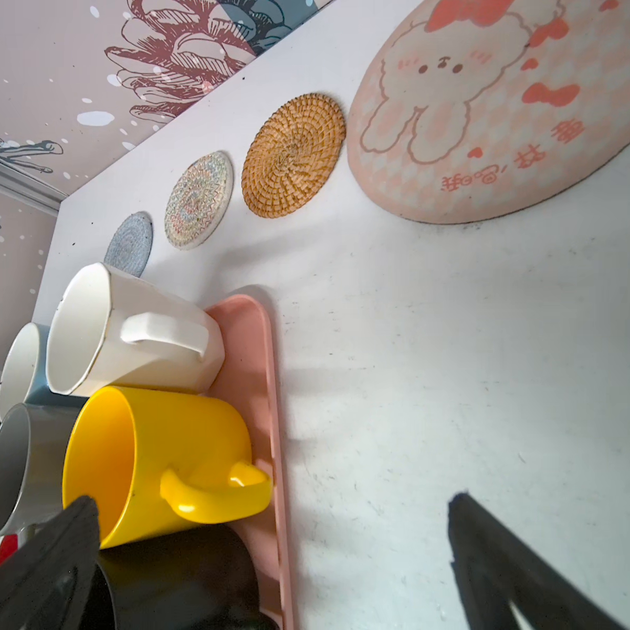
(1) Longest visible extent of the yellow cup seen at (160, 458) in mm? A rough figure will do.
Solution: Lengthwise, the yellow cup seen at (160, 458) comes in at around 117mm.
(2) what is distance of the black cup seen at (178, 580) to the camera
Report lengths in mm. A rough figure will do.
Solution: The distance from the camera to the black cup seen at (178, 580) is 192mm.
